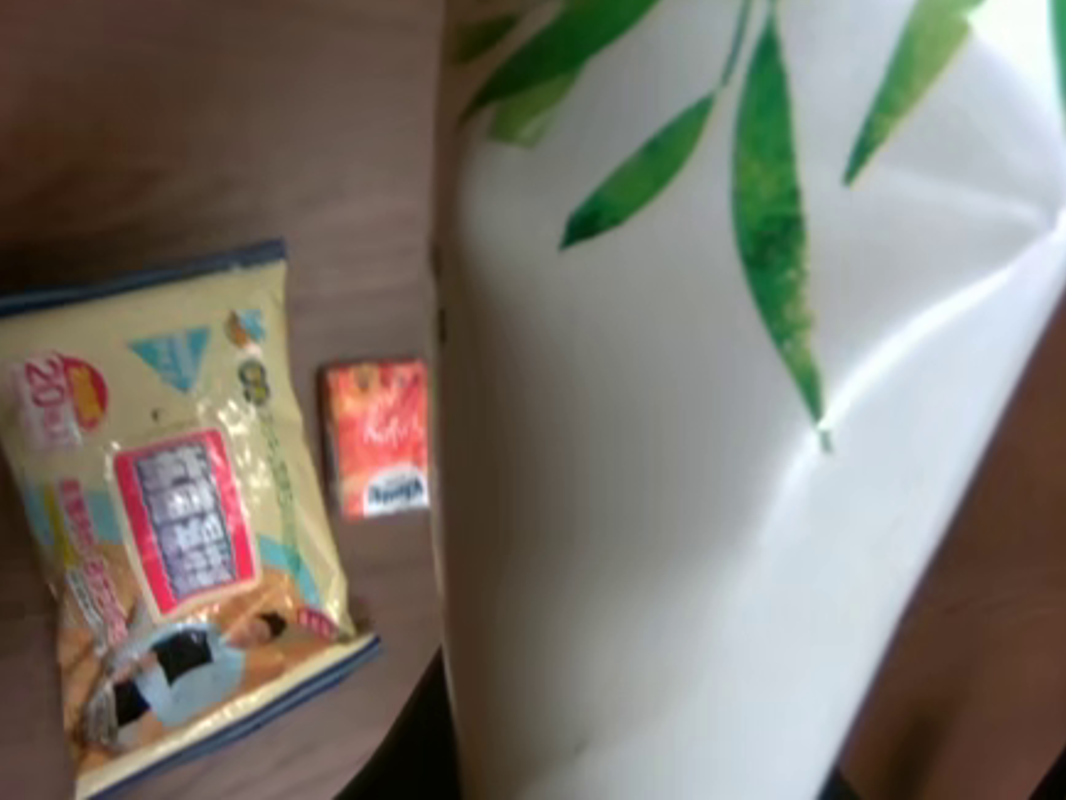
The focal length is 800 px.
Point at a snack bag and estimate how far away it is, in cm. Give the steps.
Position in the image: (128, 369)
Endpoints: (105, 285), (245, 729)
Size in pixels = √((245 - 105)² + (729 - 285)²) = 466 px
Real size ≈ 20.9 cm
Distance = focal length × real size / size in pixels = 800 × 20.9 / 466 = 35.9 cm
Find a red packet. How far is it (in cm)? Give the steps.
Position in the image: (374, 391)
Endpoints: (372, 364), (386, 513)
Size in pixels = √((386 - 372)² + (513 - 364)²) = 150 px
Real size ≈ 7.4 cm
Distance = focal length × real size / size in pixels = 800 × 7.4 / 150 = 39.5 cm
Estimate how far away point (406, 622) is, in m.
0.43
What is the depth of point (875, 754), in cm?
60.3
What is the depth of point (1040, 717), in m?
0.70
